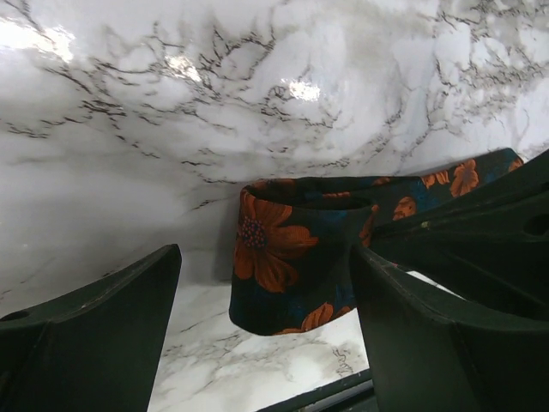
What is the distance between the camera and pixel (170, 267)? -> 138mm
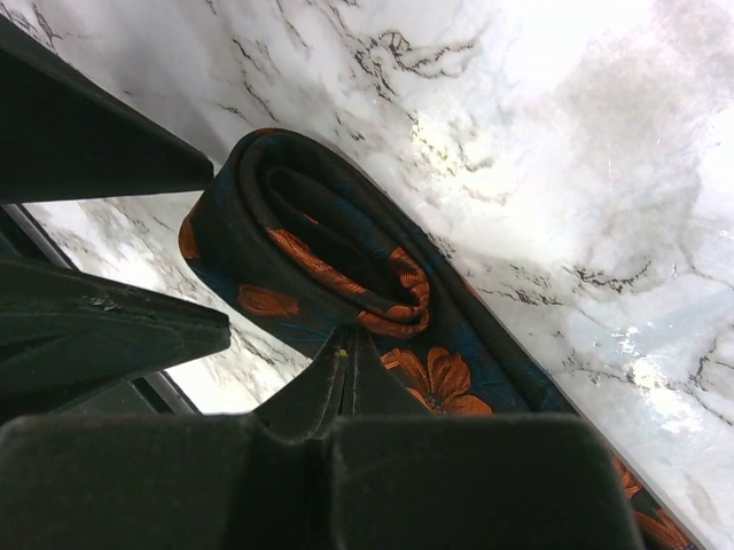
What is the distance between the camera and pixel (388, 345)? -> 150mm
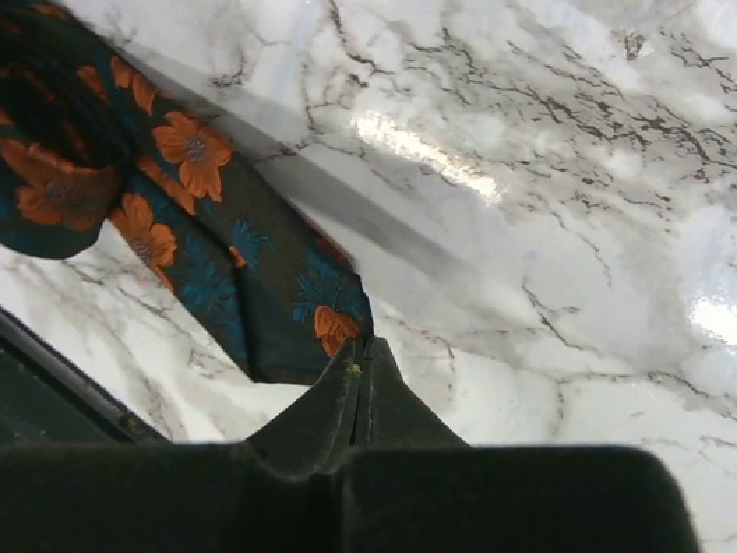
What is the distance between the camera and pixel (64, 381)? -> 349mm
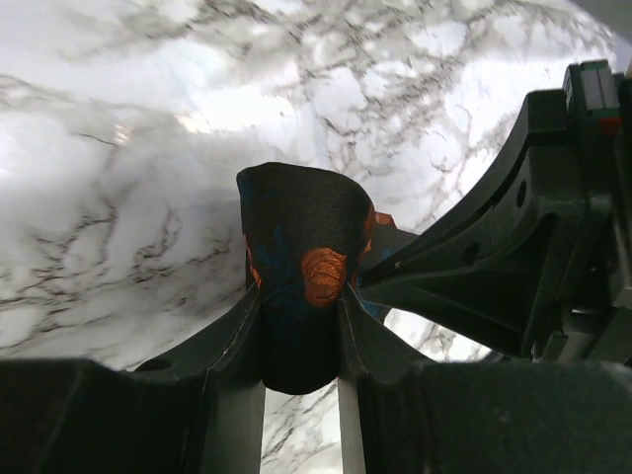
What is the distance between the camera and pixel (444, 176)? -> 315mm
